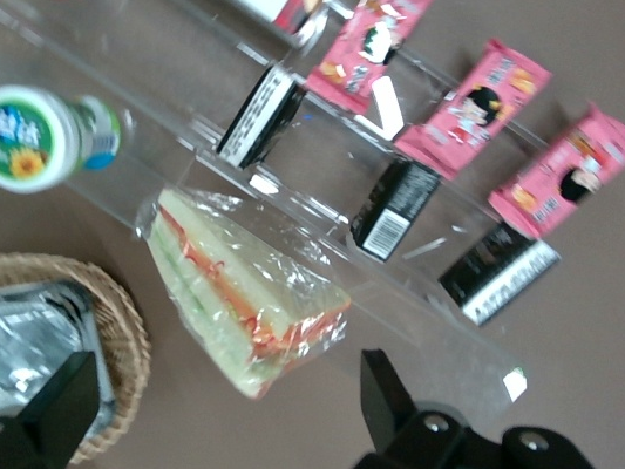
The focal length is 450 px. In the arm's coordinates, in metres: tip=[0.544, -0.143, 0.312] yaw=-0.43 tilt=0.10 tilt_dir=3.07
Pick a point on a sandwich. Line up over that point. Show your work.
Sandwich: pixel (246, 293)
Spot straight below the gripper: (283, 201)
Error right in the picture: about -0.008 m
Error up in the picture: about -0.013 m
Picture right, in the arm's axes = (cos(yaw), sin(yaw)) = (cos(-0.43), sin(-0.43)) = (0.909, -0.417)
Picture up, in the arm's axes = (-sin(yaw), cos(yaw)) = (0.417, 0.909)
Move = error right * picture right + error up * picture up = -0.008 * (0.909, -0.417) + (-0.013) * (0.417, 0.909) = (-0.013, -0.008) m
Target = tip + move = (0.544, -0.143) + (-0.013, -0.008) = (0.531, -0.151) m
Length of the move = sqrt((-0.013)^2 + (-0.008)^2) = 0.015 m
Already lined up (within 0.02 m)? 0.015 < 0.02, so yes
